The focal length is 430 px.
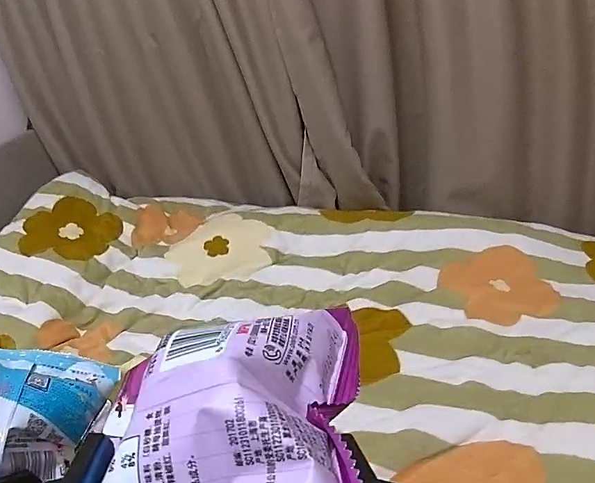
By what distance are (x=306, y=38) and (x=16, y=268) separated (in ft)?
3.206

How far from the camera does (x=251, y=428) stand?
0.087 metres

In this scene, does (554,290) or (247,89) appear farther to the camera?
(247,89)

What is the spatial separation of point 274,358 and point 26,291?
3.407ft

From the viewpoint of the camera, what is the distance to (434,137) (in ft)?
3.777

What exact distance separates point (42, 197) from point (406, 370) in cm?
116.9

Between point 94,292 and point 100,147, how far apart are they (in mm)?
635

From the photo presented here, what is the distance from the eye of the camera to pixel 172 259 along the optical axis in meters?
1.050

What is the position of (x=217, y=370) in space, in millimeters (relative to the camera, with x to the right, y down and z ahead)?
(-20, 32, 101)

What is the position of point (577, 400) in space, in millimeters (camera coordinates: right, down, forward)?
(505, 234, 591)

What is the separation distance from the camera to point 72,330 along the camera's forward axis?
842mm

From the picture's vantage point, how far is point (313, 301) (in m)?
0.893

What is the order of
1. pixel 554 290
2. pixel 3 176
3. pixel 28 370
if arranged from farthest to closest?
pixel 3 176, pixel 554 290, pixel 28 370

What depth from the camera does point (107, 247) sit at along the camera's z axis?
1100mm

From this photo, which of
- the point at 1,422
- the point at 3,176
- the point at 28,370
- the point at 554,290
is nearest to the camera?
the point at 1,422

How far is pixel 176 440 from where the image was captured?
8.7 centimetres

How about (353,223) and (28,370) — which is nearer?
(28,370)

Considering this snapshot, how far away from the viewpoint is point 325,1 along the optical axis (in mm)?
1017

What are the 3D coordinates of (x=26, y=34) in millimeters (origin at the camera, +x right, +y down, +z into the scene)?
(-849, -769, 1119)

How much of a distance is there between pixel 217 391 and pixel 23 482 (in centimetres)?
10.7

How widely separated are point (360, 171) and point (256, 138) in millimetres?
327

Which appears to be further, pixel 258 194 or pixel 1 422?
pixel 258 194

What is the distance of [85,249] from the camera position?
41.92 inches
